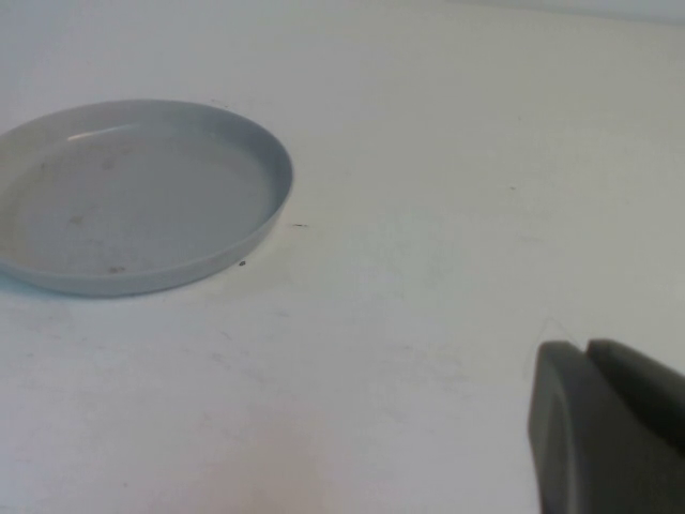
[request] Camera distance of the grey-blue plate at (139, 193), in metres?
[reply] about 0.424m
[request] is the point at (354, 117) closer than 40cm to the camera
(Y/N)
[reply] N
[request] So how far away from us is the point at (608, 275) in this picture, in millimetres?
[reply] about 396mm
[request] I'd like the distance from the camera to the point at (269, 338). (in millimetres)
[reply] about 337mm
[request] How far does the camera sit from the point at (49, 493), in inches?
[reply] about 10.4in
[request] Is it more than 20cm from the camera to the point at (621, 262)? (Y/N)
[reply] Y
